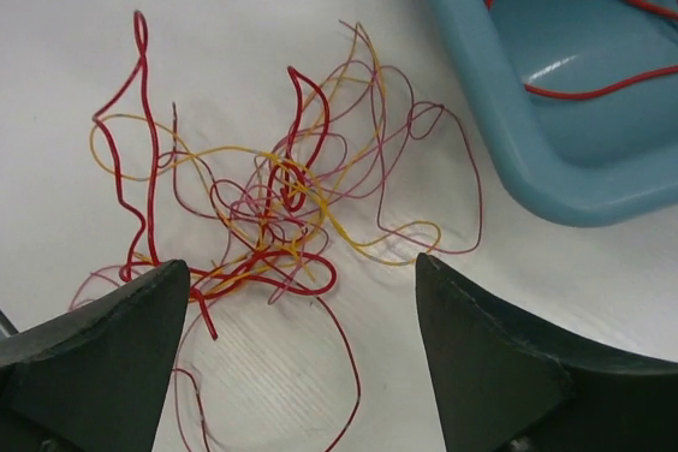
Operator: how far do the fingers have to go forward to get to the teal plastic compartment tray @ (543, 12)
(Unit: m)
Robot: 0.16 m
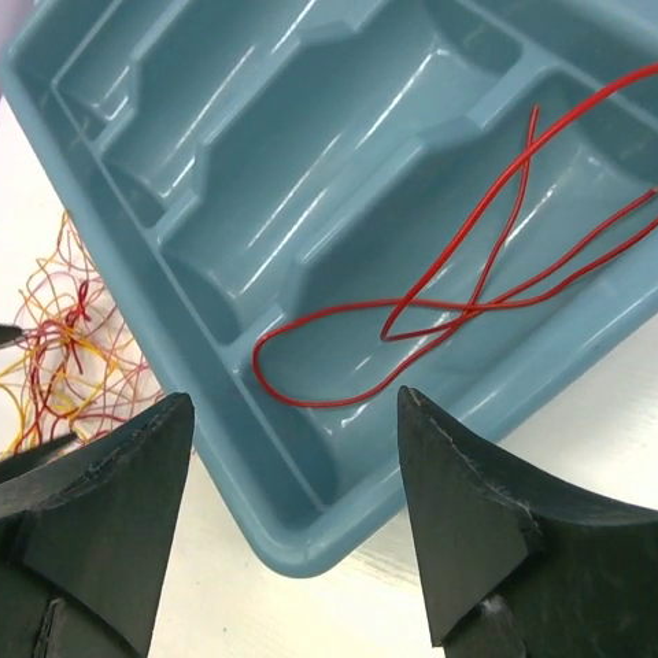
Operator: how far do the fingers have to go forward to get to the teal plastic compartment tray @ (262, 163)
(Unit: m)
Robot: 0.25 m
